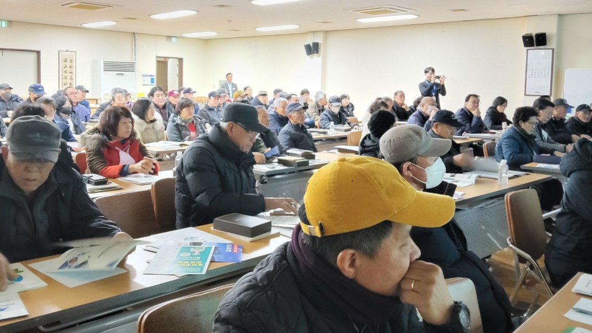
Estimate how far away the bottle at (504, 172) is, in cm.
342.2
